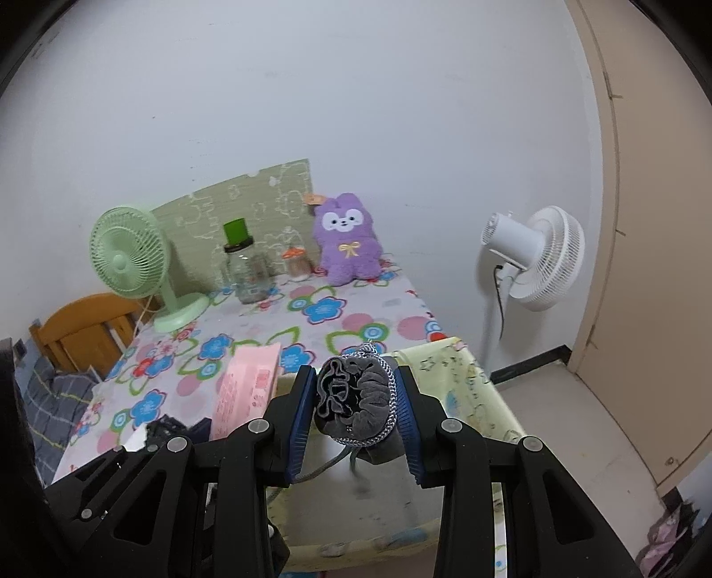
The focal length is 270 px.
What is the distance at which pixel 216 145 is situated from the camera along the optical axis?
535 millimetres

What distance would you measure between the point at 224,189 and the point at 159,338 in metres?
0.40

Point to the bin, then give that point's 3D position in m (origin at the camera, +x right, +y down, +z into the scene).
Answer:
(463, 383), at (0.092, 0.066, 0.212)

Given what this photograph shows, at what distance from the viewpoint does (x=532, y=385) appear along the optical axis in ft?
3.50

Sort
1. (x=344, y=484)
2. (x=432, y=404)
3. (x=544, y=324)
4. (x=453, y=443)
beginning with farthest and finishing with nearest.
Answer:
(x=544, y=324) > (x=344, y=484) > (x=432, y=404) > (x=453, y=443)

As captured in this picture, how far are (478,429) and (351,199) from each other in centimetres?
57.4

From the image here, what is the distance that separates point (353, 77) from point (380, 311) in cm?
56.6

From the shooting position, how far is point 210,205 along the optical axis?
608 mm

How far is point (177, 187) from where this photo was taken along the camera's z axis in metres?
0.57

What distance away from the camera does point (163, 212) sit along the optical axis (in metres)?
0.59

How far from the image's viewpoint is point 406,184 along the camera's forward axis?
0.65 m

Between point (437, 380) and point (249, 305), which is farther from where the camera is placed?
point (249, 305)

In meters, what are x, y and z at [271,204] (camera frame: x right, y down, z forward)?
(-0.206, -0.252, 0.635)

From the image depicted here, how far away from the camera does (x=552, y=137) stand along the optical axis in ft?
1.91

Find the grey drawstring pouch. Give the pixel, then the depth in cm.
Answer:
(356, 405), 10.7 cm

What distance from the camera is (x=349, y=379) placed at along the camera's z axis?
109 millimetres

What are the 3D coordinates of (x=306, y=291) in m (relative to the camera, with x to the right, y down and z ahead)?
(-0.103, -0.030, 0.597)

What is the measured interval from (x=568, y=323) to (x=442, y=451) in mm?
1325

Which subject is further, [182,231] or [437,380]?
[182,231]
